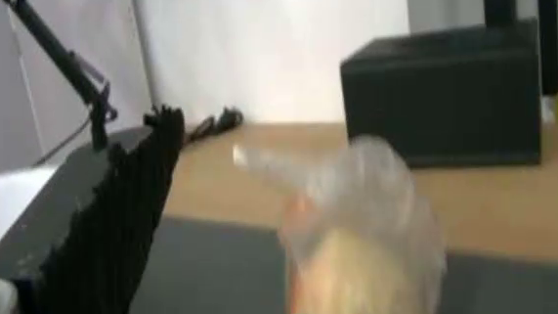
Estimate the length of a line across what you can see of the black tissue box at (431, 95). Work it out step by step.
True size ≈ 19.6 cm
Edge pixels: (344, 99), (539, 91)
Size in pixels = sqrt((539 - 344)^2 + (99 - 91)^2) = 195 px
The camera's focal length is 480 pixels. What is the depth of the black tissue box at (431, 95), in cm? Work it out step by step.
Distance from the camera = focal length * true size / size in pixels = 480 * 19.6 / 195 = 48.2 cm
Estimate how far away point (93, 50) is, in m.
0.937
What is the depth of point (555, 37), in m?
1.203
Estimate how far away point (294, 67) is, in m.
0.748
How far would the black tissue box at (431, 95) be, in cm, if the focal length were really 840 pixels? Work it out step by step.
Distance from the camera = focal length * true size / size in pixels = 840 * 19.6 / 195 = 84.4 cm
